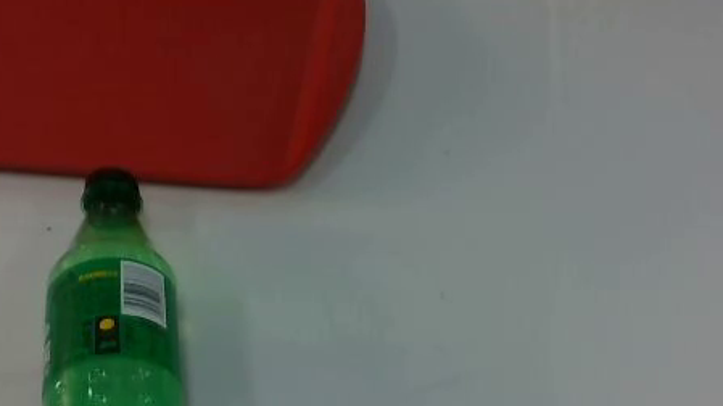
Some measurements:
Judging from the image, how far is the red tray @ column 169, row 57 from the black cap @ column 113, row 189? 17.5cm
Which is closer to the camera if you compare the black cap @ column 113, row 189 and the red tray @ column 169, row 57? The black cap
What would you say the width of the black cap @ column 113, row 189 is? 2.7cm
